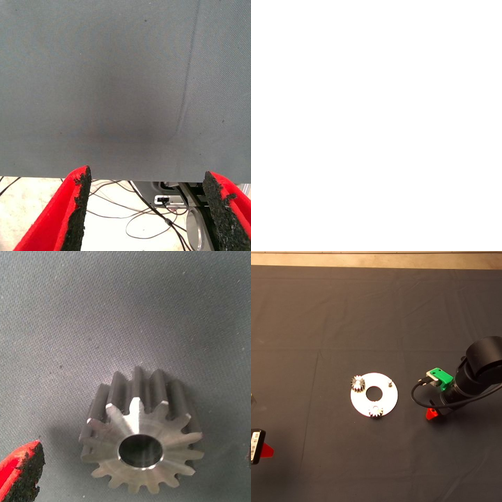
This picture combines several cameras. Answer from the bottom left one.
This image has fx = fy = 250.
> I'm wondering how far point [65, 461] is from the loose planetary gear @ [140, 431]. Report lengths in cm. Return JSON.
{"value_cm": 5.7}
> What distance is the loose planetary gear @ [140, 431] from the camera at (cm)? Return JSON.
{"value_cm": 7.8}
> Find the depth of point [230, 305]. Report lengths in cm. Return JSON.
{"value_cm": 8.4}
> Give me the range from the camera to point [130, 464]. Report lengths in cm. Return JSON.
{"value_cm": 8.4}
